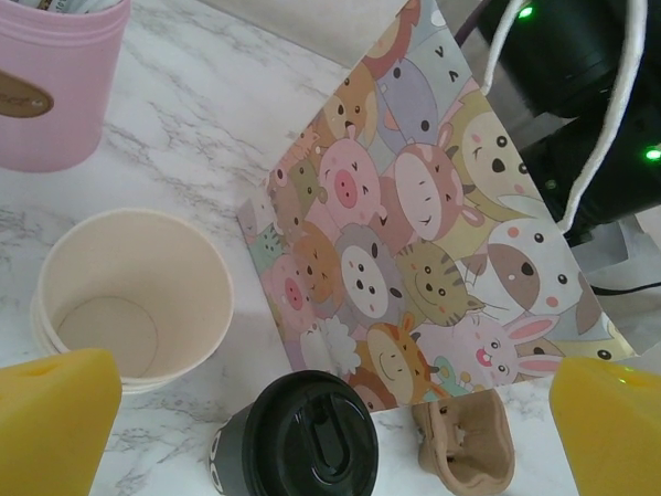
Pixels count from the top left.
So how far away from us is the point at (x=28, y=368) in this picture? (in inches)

3.2 inches

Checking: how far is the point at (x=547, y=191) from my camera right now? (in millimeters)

218 millimeters

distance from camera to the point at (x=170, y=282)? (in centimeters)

26.6 centimeters

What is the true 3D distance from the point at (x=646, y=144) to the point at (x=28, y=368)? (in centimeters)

22.5 centimeters

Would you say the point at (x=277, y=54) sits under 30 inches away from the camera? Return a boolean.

True

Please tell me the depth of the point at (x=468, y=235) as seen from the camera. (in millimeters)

221 millimeters

